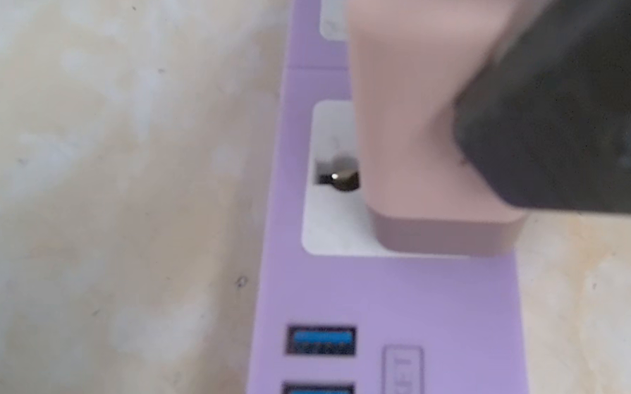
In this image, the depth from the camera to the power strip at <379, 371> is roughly 2.8 inches.
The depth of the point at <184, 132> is 5.2 inches.
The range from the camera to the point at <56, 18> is 5.8 inches.
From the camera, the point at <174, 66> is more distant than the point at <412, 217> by 2.7 inches.
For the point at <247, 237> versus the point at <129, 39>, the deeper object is the point at <129, 39>.
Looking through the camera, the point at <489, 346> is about 2.8 inches away.
